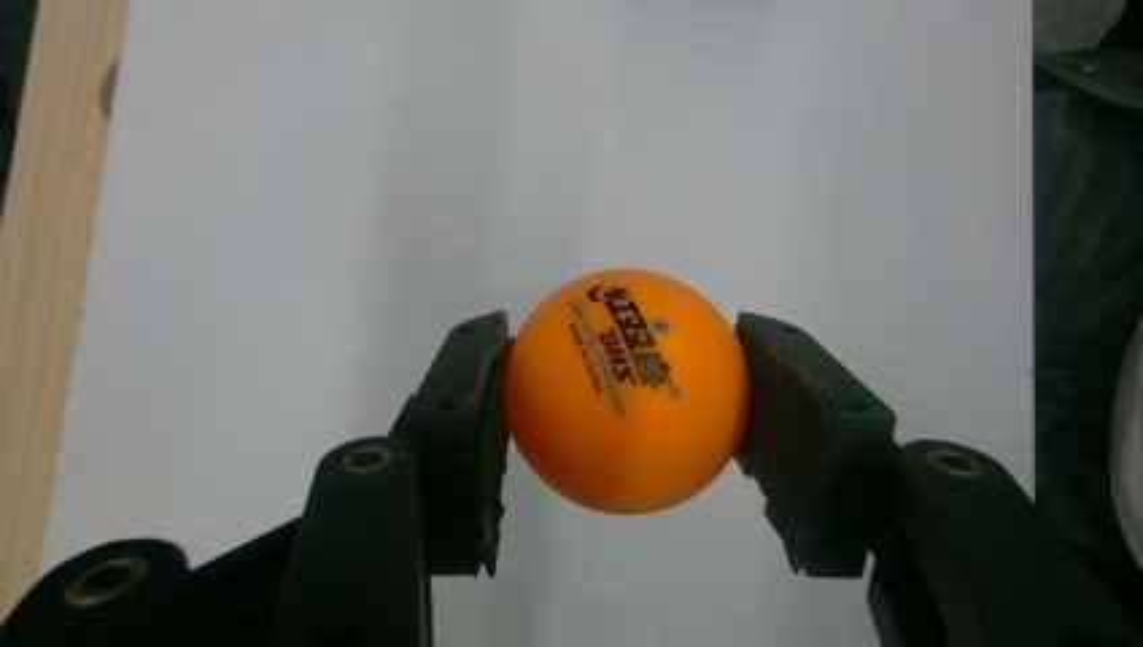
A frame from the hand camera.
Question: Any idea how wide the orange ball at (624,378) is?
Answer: around 3.3 centimeters

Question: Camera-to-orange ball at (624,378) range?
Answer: around 6.9 centimeters

